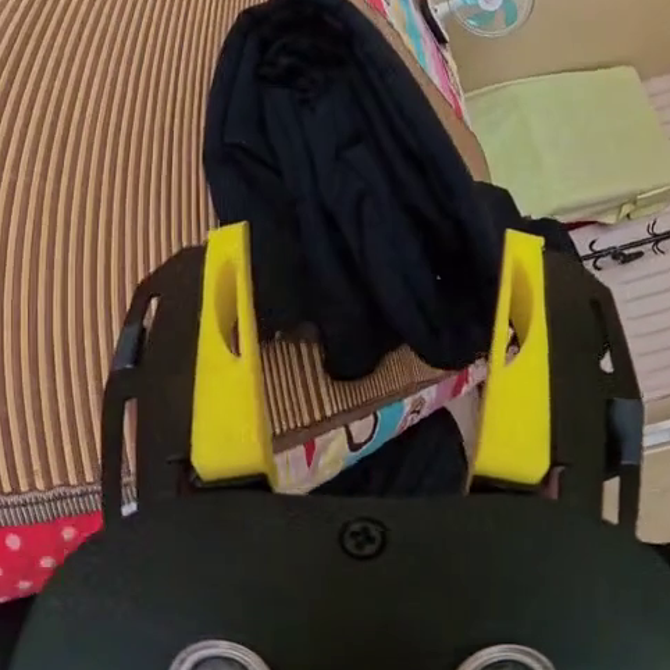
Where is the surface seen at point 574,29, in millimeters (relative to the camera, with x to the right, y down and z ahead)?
(1264, -1538, 1371)

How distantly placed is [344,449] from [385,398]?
7.7cm

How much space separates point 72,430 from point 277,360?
0.144 meters

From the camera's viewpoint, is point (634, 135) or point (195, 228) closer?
point (195, 228)

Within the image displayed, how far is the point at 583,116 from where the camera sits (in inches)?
67.11

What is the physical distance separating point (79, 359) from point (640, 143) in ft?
8.357

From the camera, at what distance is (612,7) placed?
118.1cm

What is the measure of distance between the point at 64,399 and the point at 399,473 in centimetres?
52.4

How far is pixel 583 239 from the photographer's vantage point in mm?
2057

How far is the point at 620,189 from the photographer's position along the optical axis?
1.698 metres

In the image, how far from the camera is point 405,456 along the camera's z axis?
0.611 meters

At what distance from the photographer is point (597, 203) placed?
1804mm

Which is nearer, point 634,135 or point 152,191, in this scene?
point 152,191

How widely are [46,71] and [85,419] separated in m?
0.177

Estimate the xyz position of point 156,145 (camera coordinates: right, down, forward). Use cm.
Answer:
(-11.4, -11.0, 21.1)

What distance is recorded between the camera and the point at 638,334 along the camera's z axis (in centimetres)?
199.7

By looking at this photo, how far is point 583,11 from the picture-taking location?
1.243 metres

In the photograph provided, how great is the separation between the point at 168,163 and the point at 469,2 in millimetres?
1514

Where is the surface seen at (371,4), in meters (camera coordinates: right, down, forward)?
(0.063, -0.684, 0.625)

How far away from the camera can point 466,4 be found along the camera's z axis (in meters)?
1.060
